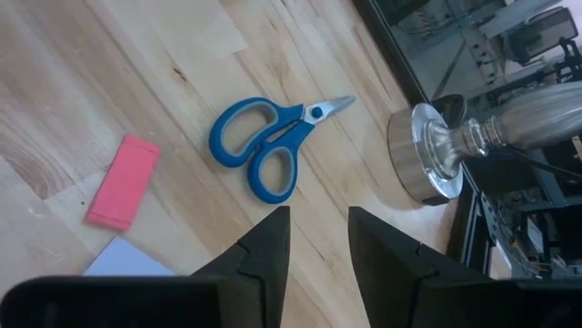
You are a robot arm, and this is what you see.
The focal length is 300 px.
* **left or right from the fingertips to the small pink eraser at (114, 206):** left
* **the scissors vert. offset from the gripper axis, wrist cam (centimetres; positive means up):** 0.7
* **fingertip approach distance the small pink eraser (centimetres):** 3.2
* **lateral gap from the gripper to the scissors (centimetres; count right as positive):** -0.4
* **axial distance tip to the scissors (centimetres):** 15.1
